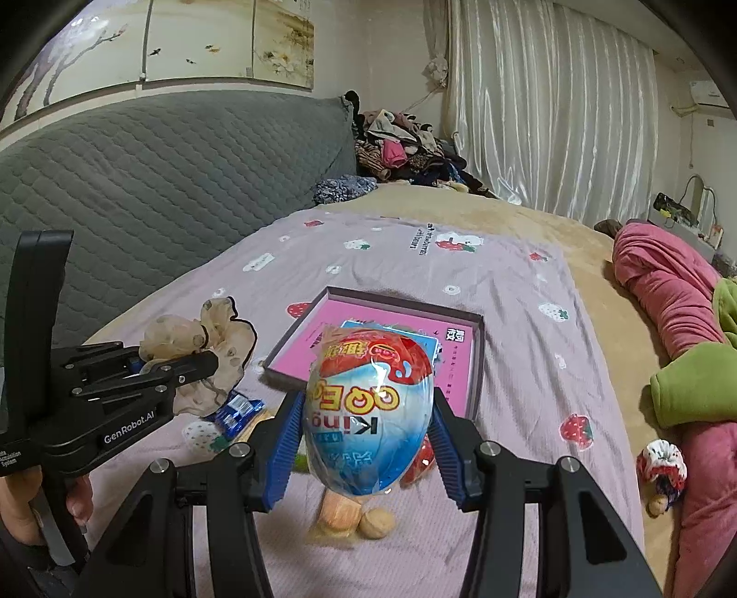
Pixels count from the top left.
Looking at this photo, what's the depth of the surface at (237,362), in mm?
Approximately 195 millimetres.
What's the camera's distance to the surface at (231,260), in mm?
I'd say 710 millimetres.
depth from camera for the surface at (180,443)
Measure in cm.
Depth: 29.8 centimetres.
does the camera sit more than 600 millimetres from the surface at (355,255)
yes
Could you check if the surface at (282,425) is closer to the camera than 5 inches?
yes
